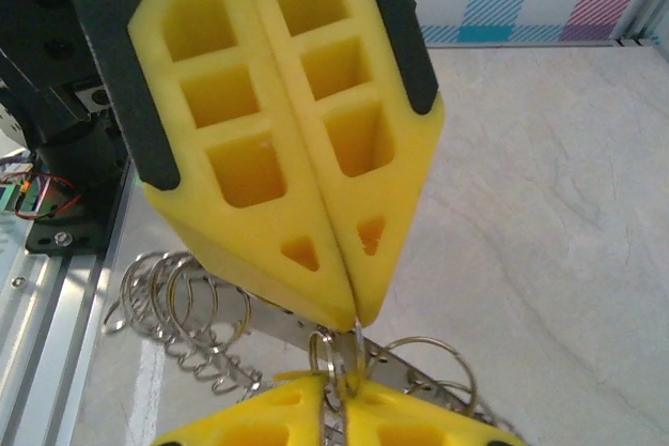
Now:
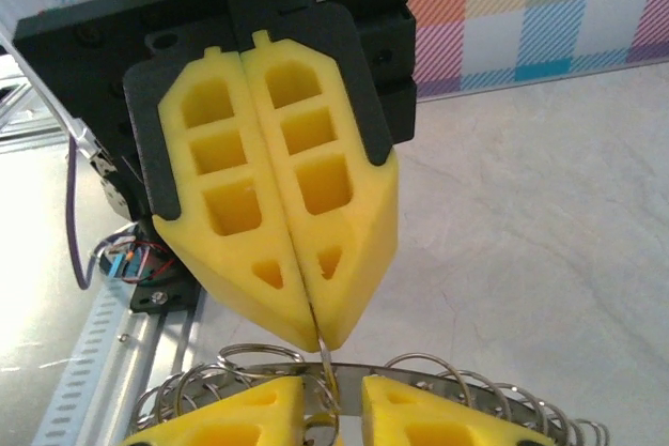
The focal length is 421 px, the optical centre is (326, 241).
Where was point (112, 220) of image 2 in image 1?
[1, 142]
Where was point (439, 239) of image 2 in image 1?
hidden
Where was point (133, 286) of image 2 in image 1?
[29, 222]
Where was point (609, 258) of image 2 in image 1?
[520, 234]
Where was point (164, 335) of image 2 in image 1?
[67, 280]
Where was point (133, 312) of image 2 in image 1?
[29, 253]
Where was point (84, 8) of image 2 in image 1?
out of view
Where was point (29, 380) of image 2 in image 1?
out of view
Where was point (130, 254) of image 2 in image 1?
[26, 184]
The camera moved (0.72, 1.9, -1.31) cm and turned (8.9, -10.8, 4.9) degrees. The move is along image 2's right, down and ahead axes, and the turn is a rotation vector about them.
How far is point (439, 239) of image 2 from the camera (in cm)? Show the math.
Same point in image 1: hidden, so can't triangulate
Depth by eye ≈ 42.6 cm
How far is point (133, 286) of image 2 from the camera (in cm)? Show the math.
Same point in image 1: (29, 222)
Lens distortion: small
Without the rotation = (29, 222) rotated by (-8.9, 10.8, -4.9) degrees = (135, 306)
Parallax in y = 306 - 286 = 20 px
Pixels from centre = 306 - 241 = 65 px
Depth = (focal length * move down - pixels from centre * move ahead) / parallax = (421 * 1.9 - 65 * (-1.31)) / 20 = (799.9 - (-85.15)) / 20 = 885.05 / 20 = 44.3 cm
